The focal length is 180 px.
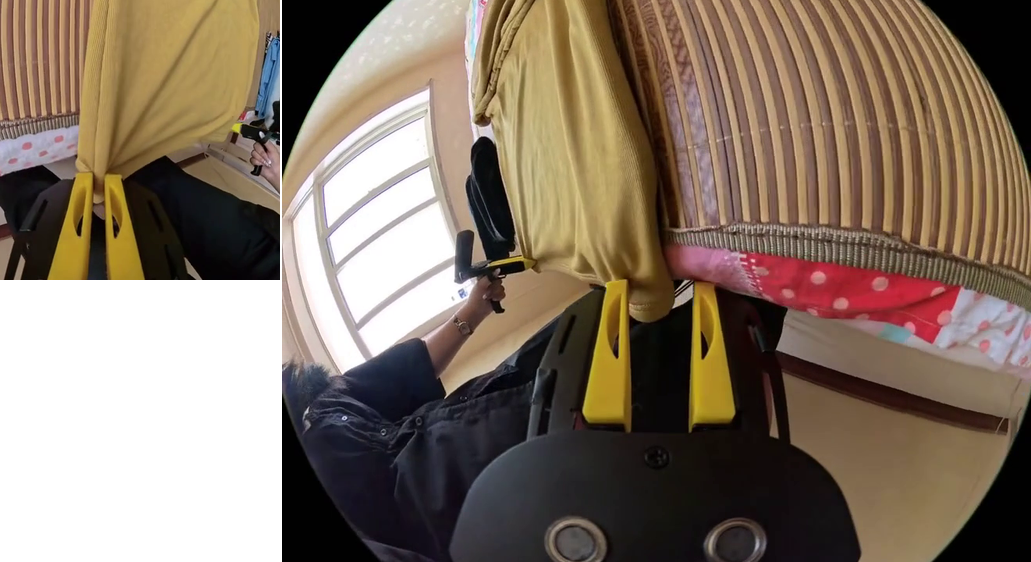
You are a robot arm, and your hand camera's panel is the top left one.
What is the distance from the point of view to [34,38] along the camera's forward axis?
0.459 feet

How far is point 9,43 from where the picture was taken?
0.127 meters

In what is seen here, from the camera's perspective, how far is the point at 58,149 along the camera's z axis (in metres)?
0.222

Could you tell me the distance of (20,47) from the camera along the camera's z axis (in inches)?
5.35

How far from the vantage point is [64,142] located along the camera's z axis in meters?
0.221

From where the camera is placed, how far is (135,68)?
140 mm

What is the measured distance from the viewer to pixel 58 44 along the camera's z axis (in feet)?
0.522
